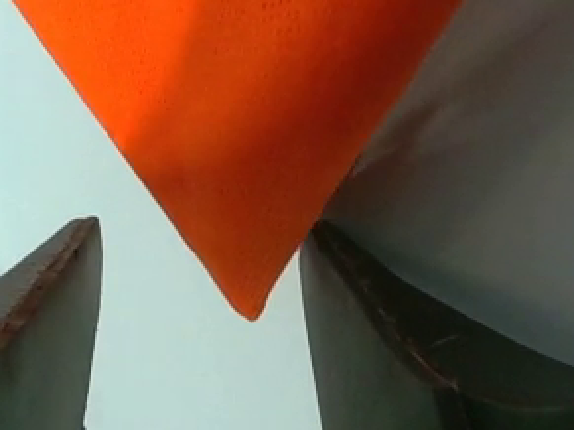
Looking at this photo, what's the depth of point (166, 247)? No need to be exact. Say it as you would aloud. Twenty-three centimetres
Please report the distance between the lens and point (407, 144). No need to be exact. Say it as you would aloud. Thirteen centimetres
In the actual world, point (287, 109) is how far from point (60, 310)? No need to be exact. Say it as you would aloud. Five centimetres
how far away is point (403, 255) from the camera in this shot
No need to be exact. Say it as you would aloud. Fourteen centimetres
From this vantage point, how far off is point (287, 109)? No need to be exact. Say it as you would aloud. Thirteen centimetres
